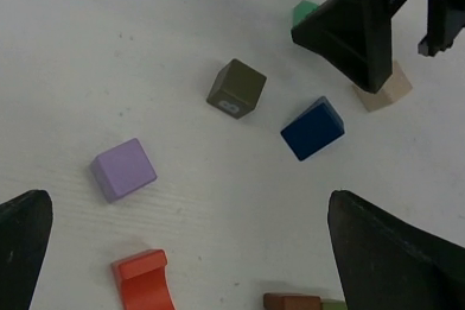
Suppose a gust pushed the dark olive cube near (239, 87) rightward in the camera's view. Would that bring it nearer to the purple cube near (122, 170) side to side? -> no
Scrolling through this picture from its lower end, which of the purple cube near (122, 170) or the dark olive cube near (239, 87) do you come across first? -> the purple cube
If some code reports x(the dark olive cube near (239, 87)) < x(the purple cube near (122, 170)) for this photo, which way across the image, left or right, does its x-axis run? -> left
